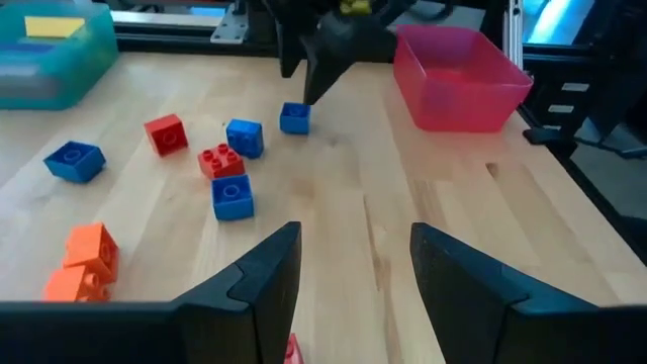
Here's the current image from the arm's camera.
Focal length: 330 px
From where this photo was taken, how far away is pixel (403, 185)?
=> I'd estimate 32.6 centimeters.
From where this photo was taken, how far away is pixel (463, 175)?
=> I'd estimate 34.3 centimeters.
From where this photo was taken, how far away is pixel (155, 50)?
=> I'd estimate 51.1 centimeters.
